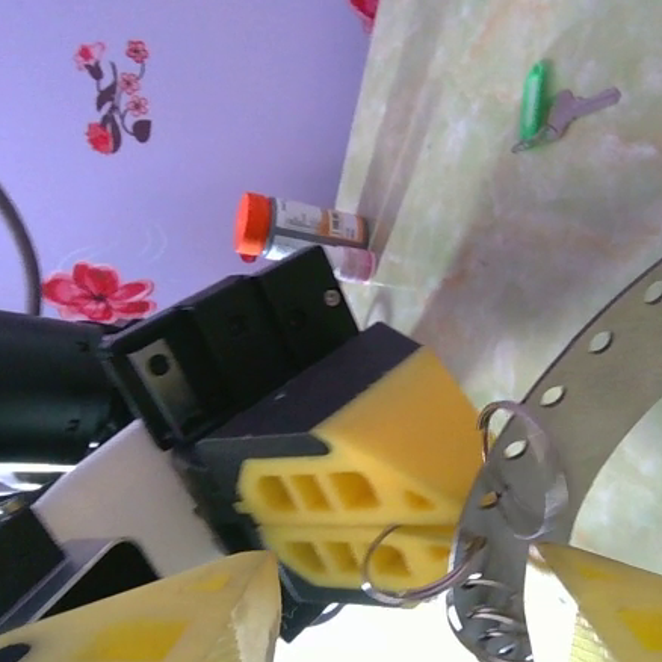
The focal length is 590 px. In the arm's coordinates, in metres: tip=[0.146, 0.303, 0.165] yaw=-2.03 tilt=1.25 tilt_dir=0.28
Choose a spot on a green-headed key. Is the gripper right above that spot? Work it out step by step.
Green-headed key: at (537, 106)
Spot straight below the gripper: right of the picture
Error right in the picture ≈ -0.102 m
Error up in the picture ≈ 0.227 m
Picture right, in the arm's axes = (cos(yaw), sin(yaw)) = (cos(-2.03), sin(-2.03)) = (-0.443, -0.896)
Picture up, in the arm's axes = (-sin(yaw), cos(yaw)) = (0.896, -0.443)
Move = error right × picture right + error up × picture up = -0.102 × (-0.443, -0.896) + 0.227 × (0.896, -0.443) = (0.249, -0.009) m
Goal = tip + move = (0.146, 0.303) + (0.249, -0.009) = (0.395, 0.294) m
Distance to move = √(0.249² + (-0.009)²) = 0.249 m
Lined up (within 0.02 m)? 0.249 ≥ 0.02, so no
